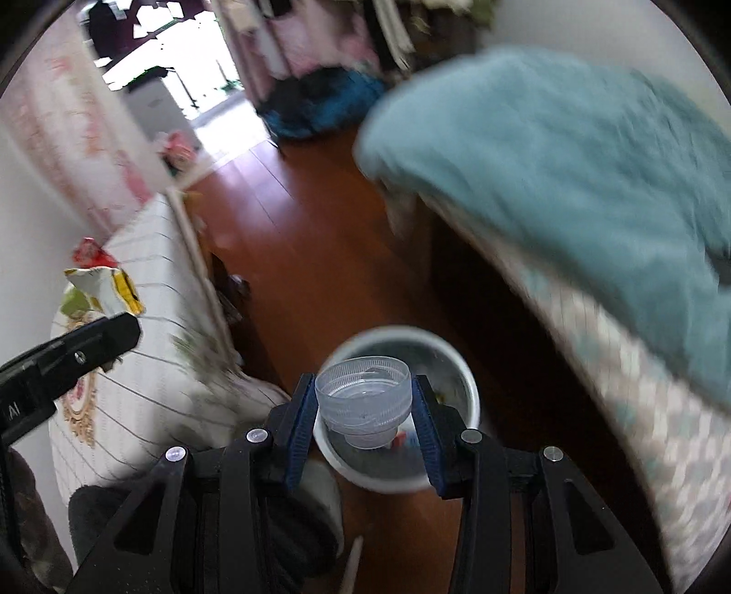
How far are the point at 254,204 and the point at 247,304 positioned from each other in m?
0.502

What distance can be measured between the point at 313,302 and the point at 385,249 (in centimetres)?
27.1

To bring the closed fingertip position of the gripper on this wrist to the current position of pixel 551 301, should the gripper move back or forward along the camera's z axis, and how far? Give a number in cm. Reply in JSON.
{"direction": "forward", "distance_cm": 10.7}

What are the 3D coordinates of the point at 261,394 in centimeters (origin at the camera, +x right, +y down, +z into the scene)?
(-14.2, 11.8, 36.3)

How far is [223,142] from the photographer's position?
1.537 m

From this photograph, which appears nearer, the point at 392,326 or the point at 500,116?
the point at 500,116

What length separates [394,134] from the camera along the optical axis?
30.6 centimetres

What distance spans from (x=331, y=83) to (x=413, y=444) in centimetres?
145.9

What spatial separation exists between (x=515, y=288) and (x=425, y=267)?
39.3cm

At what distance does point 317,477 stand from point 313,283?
54.7 cm

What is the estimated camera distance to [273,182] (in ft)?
3.697

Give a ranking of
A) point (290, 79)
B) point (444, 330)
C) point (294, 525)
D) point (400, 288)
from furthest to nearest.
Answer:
point (290, 79), point (400, 288), point (444, 330), point (294, 525)

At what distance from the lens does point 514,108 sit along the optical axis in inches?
9.80

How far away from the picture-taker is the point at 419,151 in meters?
0.279

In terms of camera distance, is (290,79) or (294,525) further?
(290,79)

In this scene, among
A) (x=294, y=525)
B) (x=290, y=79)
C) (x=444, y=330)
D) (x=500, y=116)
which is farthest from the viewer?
(x=290, y=79)

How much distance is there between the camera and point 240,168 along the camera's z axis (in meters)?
1.270

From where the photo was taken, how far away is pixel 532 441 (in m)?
0.535

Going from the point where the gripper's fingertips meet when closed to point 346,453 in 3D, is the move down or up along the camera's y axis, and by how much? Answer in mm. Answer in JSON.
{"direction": "down", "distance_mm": 195}

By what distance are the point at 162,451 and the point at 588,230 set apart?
542mm

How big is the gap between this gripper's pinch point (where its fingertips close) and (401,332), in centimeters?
31.4

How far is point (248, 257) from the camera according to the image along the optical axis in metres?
0.946

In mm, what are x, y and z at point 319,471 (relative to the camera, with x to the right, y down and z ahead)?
(-103, 375, 572)

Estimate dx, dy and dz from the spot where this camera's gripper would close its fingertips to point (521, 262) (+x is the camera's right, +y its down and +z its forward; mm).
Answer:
(161, -84, 125)

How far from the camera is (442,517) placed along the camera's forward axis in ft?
1.646

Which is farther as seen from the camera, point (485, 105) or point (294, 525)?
point (294, 525)

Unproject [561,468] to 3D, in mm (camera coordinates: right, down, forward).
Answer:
(59, 47, 58)
